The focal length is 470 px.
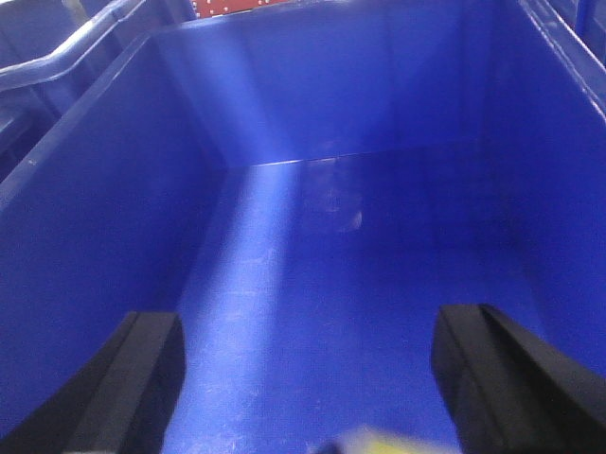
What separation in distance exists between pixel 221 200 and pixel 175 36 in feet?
0.565

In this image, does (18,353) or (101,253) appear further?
(101,253)

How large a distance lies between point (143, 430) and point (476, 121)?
0.476 m

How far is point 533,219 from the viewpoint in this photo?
35.5 cm

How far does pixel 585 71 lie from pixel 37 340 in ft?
1.146

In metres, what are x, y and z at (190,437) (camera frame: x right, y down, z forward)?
(-0.076, 0.154, 0.322)

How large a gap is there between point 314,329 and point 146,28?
0.366 m

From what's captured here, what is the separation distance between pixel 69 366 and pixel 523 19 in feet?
1.294

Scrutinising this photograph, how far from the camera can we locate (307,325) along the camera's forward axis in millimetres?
372

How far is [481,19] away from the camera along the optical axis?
1.405 feet

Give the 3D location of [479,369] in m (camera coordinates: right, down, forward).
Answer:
(0.033, 0.030, 0.090)

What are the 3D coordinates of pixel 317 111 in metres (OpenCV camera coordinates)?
(0.015, -0.107, 0.502)

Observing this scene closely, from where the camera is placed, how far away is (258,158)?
0.548 metres

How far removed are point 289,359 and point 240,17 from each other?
1.041ft

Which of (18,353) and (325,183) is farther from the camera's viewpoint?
(325,183)

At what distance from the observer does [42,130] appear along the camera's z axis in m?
0.412

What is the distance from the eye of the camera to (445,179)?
47.2 cm

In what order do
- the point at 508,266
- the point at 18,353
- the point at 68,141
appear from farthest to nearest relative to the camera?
the point at 508,266, the point at 68,141, the point at 18,353

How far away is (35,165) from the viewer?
0.986 ft

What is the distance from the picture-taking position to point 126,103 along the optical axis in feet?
1.322

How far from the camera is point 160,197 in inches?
17.25

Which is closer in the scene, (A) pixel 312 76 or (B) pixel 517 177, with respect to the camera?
(B) pixel 517 177

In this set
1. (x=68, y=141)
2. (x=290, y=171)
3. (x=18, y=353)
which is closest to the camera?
(x=18, y=353)
